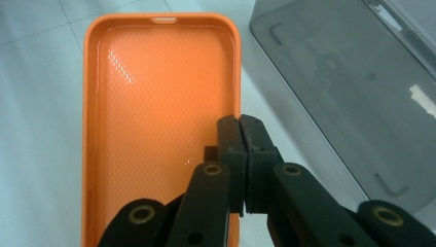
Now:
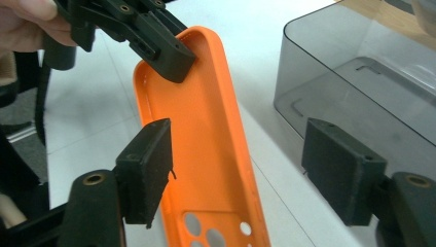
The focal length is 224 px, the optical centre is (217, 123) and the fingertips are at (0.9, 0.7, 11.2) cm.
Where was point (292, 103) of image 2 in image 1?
[271, 27]
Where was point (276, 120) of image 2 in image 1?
[250, 47]
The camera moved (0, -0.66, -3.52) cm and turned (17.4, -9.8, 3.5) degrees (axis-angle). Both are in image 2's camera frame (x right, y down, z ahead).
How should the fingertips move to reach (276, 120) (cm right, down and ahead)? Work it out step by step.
In image 1: (250, 47)
Lens distortion: small
With the camera's turn undone = (250, 47) rotated by (-17.4, 9.8, -3.5) degrees = (285, 113)
Shift in x = 285 - 276 = 9 px, too small to triangulate
Depth: about 26.0 cm
Right of the camera = (x - centre x) * depth / focal length = (276 - 217) * 26.0 / 224 = 6.8 cm
Down from the camera = (y - centre y) * depth / focal length = (120 - 123) * 26.0 / 224 = -0.3 cm
Offset = (right, down, depth) - fingertips = (6.8, -0.3, 26.0) - (0.9, 0.7, 11.2) = (5.9, -1.0, 14.8) cm
Between the fingers? no
